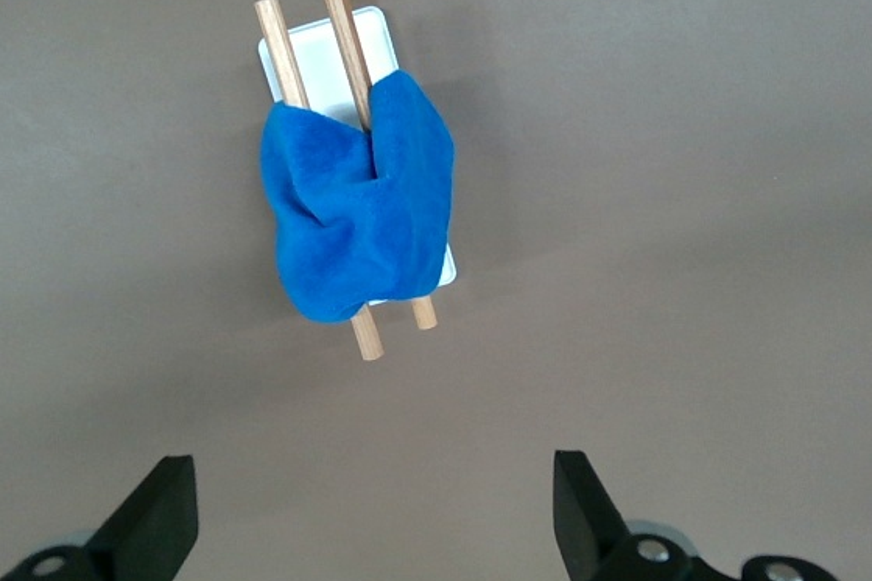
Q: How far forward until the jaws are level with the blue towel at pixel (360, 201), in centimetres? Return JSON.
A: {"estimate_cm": 18.2}
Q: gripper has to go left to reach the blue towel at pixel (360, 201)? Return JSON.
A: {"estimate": true}
